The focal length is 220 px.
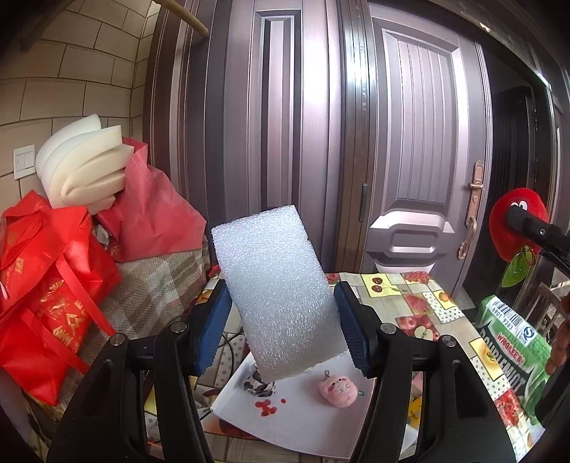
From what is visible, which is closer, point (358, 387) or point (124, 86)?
point (358, 387)

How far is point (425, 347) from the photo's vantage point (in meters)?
0.060

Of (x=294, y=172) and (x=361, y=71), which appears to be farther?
(x=294, y=172)

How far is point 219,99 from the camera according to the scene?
75.8cm

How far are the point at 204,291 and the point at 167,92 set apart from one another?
2.358 ft

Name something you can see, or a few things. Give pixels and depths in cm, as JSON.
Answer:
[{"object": "counter", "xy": [435, 306], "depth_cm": 56.7}, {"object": "tall bronze-brown metal door", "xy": [410, 150], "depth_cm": 80.2}]

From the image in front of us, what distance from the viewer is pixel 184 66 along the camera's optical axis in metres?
0.583

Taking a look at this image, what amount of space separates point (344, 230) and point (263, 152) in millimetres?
455

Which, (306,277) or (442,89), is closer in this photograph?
(306,277)

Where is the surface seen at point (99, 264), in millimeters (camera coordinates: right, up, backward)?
(-359, -61, -319)

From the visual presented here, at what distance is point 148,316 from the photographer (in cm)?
46.9

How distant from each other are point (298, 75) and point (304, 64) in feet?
0.198

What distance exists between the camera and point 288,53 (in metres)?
0.697

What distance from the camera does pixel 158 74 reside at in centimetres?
57.1

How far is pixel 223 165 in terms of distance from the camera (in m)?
0.901

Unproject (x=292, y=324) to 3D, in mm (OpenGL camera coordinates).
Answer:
(5, -45, -102)

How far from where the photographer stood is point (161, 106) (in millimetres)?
624

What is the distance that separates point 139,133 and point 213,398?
37.59 inches
